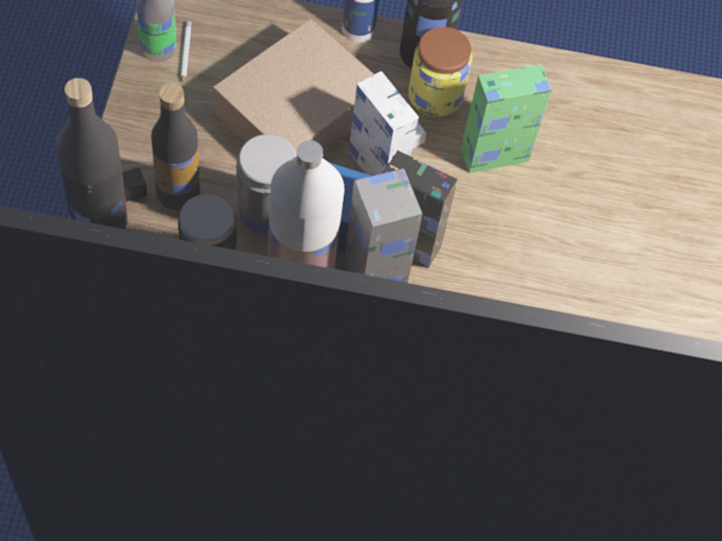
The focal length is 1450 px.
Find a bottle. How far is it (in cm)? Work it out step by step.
Pixel: (305, 208)
Endpoints: (269, 198), (341, 206)
Size in pixels = sqrt((341 - 269)^2 + (206 - 198)^2) = 72 px
Actual size ≈ 8.6 cm
Distance = focal length * actual size / size in pixels = 1450 * 8.6 / 72 = 173.2 cm
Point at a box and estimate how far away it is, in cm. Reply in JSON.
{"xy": [380, 124], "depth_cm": 190.6}
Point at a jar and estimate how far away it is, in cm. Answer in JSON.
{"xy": [258, 178], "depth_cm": 186.3}
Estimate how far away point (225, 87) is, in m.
2.011
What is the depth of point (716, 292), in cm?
198.2
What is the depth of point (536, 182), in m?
2.048
